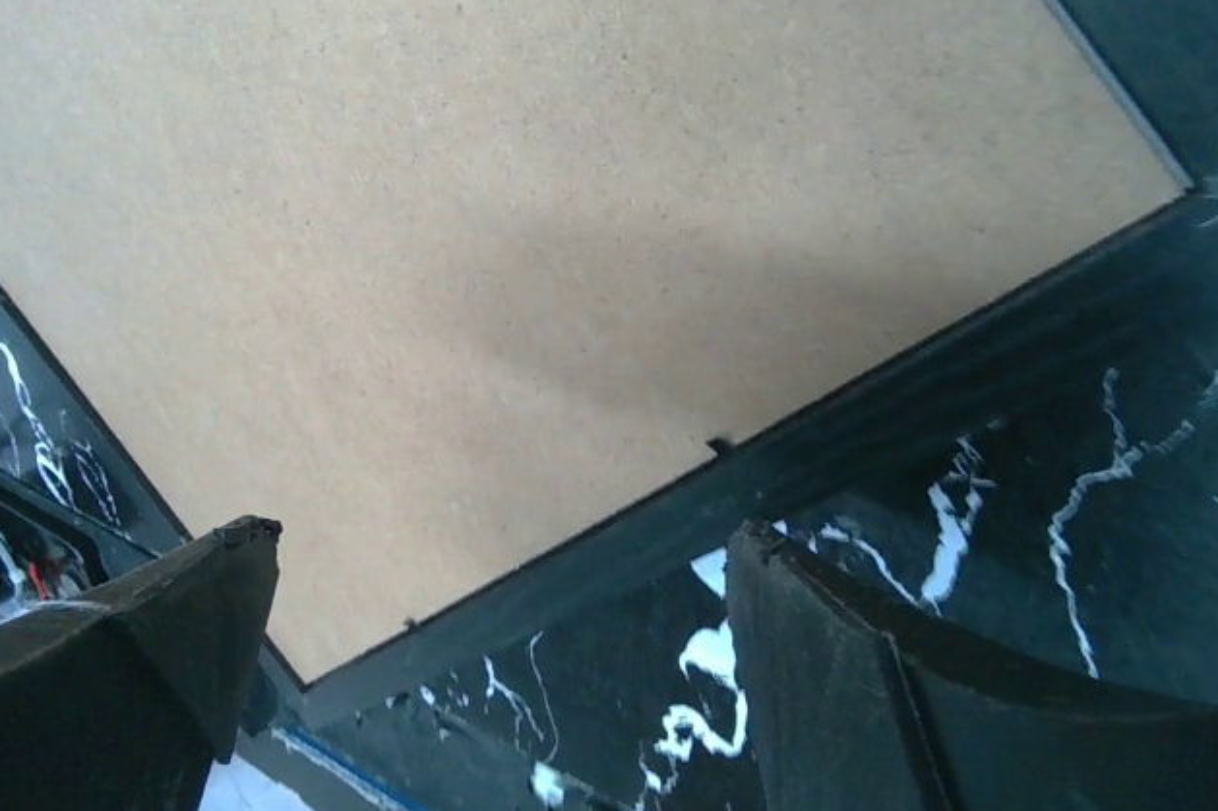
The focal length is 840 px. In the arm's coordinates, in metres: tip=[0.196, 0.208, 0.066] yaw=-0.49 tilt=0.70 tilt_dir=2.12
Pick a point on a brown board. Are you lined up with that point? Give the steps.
Brown board: pixel (413, 225)
Where the gripper would land if lowered vertically: (631, 425)
Gap right in the image ≈ -0.053 m
Gap up in the image ≈ 0.038 m
Image right, in the arm's axes = (cos(yaw), sin(yaw)) = (cos(-0.49), sin(-0.49)) = (0.882, -0.471)
Image up, in the arm's axes = (-sin(yaw), cos(yaw)) = (0.471, 0.882)
Move = gap right × image right + gap up × image up = -0.053 × (0.882, -0.471) + 0.038 × (0.471, 0.882) = (-0.029, 0.058) m
New position = tip + move = (0.196, 0.208) + (-0.029, 0.058) = (0.167, 0.266) m
Distance to move = √((-0.029)² + 0.058²) = 0.065 m
Lined up (within 0.02 m)? 0.065 ≥ 0.02, so no
